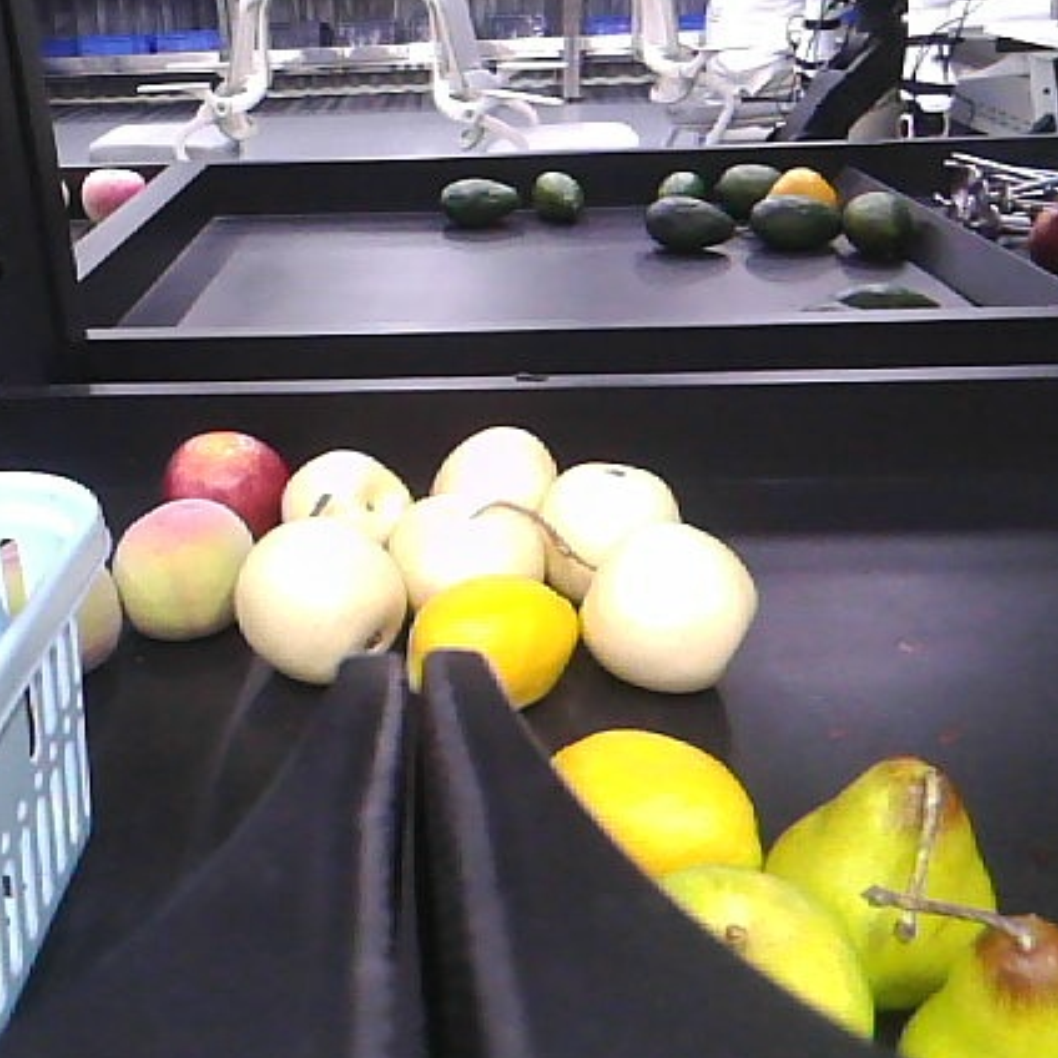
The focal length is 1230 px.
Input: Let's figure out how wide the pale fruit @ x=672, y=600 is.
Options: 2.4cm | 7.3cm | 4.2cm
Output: 7.3cm
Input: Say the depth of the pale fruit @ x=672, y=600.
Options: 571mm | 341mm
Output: 571mm
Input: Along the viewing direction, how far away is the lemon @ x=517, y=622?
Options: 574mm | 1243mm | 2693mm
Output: 574mm
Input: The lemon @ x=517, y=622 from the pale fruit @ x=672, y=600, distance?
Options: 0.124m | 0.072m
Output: 0.072m
